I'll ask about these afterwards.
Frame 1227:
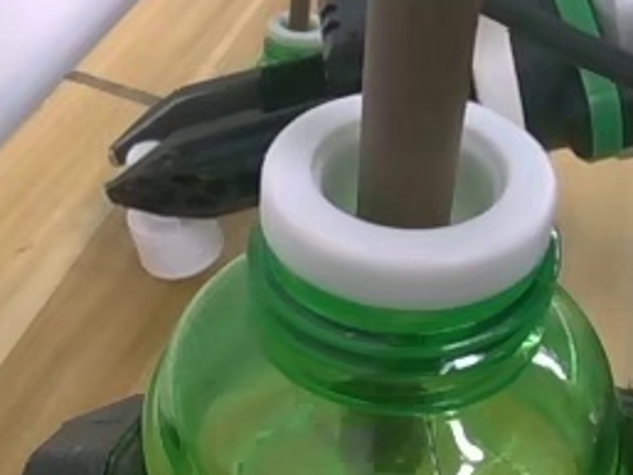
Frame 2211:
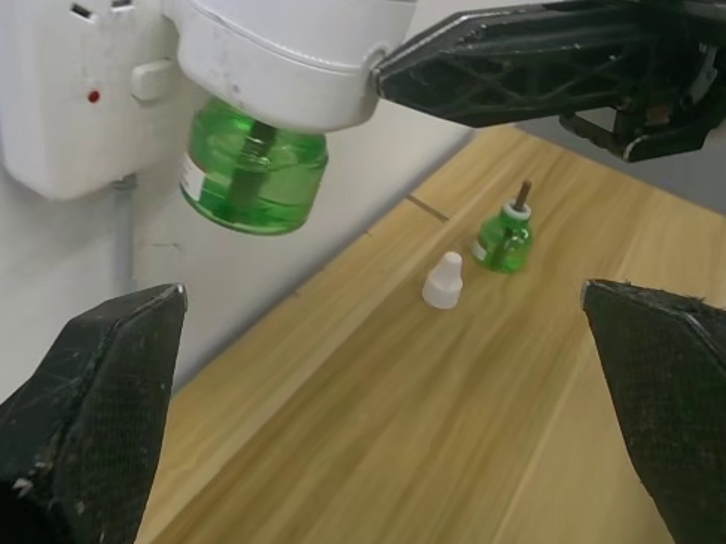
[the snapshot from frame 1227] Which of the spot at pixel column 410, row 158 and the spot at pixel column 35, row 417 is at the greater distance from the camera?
The spot at pixel column 35, row 417 sits farther back.
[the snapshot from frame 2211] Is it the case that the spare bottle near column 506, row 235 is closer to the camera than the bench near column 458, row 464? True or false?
False.
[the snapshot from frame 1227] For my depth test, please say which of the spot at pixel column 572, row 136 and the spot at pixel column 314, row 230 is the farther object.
The more distant is the spot at pixel column 572, row 136.
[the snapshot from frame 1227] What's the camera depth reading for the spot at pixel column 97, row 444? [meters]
I'd say 0.08 metres.
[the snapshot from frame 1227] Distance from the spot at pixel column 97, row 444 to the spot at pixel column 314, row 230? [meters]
Somewhere around 0.03 metres.
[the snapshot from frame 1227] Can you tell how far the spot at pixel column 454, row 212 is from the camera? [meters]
Estimated at 0.07 metres.
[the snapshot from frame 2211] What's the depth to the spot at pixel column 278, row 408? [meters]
0.35 metres, roughly.
